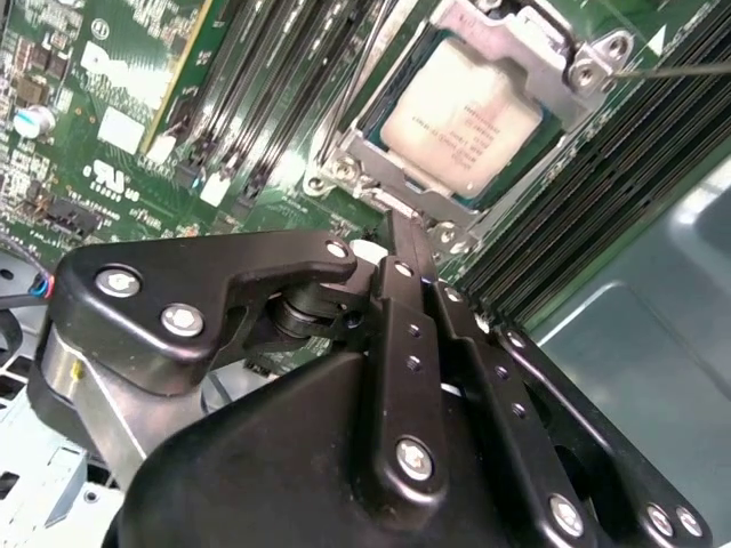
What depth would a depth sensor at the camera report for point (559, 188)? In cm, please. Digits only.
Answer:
16.8
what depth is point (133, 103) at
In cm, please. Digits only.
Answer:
15.2
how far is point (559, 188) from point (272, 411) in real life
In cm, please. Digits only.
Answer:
14.3
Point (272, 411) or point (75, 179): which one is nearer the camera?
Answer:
point (272, 411)
